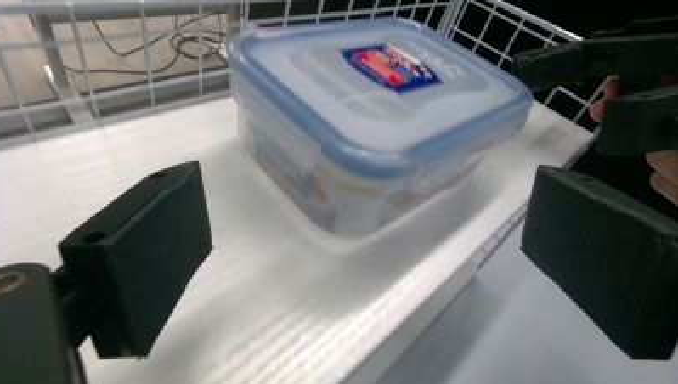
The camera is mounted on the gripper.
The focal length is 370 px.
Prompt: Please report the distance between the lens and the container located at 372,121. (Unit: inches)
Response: 5.0 in

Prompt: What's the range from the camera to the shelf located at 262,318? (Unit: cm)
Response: 12.0 cm

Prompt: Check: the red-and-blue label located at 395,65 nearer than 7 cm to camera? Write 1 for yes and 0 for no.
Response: 0

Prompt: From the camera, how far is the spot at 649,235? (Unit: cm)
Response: 6.6 cm

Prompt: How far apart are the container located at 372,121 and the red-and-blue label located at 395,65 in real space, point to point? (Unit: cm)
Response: 5.3 cm

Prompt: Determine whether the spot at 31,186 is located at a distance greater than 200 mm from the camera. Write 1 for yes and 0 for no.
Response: 0

